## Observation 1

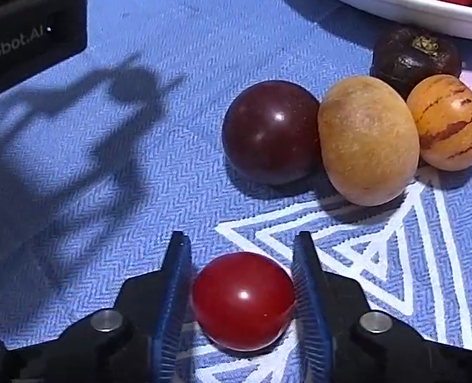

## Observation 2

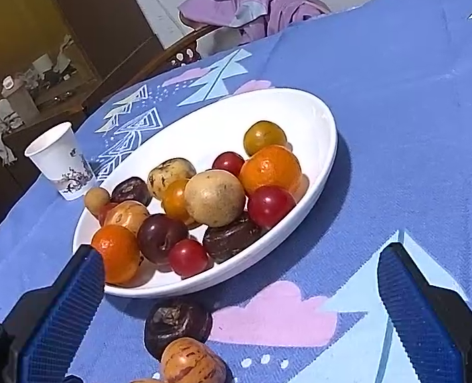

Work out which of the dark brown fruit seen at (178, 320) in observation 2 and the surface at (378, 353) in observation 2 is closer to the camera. The surface at (378, 353) in observation 2
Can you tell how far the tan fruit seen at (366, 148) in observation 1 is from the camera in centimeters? Roughly 12.3 centimeters
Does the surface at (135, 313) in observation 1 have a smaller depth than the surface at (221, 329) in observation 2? Yes
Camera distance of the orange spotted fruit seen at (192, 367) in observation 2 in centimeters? Roughly 21.2 centimeters
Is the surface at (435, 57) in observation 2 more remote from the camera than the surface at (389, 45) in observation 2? No
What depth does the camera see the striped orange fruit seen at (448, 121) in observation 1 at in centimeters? Roughly 12.9 centimeters
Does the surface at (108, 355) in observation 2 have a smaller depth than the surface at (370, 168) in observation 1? No
